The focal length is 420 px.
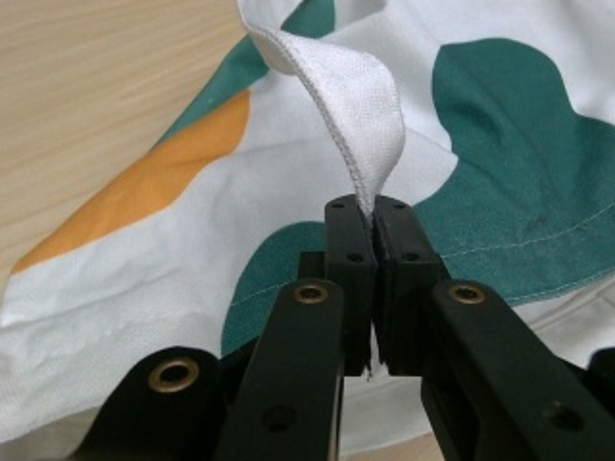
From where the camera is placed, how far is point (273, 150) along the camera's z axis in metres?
0.225

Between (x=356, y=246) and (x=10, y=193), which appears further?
(x=10, y=193)

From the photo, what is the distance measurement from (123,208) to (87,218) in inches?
0.71

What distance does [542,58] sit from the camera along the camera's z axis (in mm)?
235

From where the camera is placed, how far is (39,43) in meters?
0.296

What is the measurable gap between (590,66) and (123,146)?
282 mm

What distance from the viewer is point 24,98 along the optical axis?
27.3cm

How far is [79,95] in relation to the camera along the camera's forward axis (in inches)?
10.89

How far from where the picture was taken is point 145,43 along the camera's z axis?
0.300 metres

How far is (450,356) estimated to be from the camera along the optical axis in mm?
66

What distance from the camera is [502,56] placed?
23.4 cm

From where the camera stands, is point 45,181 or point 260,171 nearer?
point 260,171

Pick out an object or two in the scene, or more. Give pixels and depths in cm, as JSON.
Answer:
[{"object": "white fabric strap", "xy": [352, 106], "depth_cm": 11.0}]

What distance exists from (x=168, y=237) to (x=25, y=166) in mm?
108

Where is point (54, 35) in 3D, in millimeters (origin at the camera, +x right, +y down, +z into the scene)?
(-174, -135, 299)

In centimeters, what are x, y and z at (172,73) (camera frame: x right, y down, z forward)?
(-9.1, -10.6, 28.8)

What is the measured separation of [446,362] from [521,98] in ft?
0.683

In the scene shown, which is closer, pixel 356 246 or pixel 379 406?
pixel 356 246
